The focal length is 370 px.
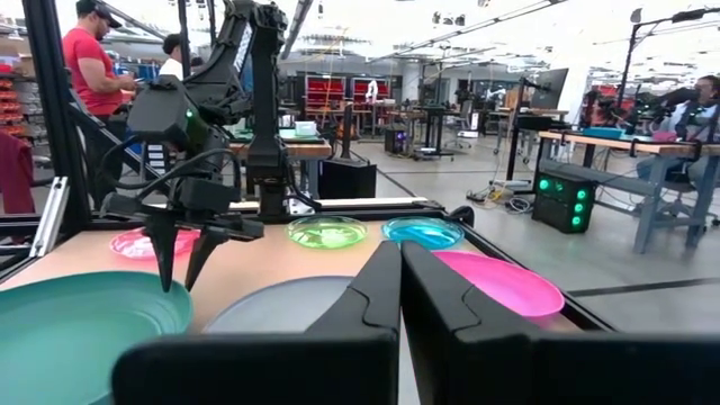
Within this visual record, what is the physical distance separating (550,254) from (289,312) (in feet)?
9.387

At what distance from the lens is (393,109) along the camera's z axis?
527.5 cm

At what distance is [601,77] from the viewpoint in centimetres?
443.1

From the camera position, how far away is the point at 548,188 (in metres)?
3.475

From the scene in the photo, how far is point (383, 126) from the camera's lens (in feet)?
17.724

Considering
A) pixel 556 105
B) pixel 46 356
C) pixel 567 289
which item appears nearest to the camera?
pixel 46 356

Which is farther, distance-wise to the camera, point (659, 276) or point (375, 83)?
point (375, 83)

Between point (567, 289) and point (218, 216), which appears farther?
point (567, 289)

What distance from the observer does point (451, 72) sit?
5.398m

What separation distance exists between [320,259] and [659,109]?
11.715 ft

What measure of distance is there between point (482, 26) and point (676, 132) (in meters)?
3.047

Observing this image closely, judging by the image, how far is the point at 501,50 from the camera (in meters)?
5.273

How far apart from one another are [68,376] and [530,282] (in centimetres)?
52.8

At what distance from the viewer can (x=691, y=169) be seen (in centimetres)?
295.5

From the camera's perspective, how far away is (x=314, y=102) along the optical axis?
16.843 ft

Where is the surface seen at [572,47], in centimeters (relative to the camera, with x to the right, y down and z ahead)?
(286.4, -208.5, 488.3)

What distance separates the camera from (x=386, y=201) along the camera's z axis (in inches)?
34.88

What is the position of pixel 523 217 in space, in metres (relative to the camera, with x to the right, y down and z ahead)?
(1.676, 0.157, 3.724)

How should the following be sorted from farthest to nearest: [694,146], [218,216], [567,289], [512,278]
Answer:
[694,146] > [567,289] > [512,278] > [218,216]

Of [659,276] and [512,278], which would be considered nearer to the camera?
[512,278]

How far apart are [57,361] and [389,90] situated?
5407 millimetres

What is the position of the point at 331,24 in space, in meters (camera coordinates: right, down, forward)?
(-0.397, -2.473, 5.050)

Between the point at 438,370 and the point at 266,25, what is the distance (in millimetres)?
664
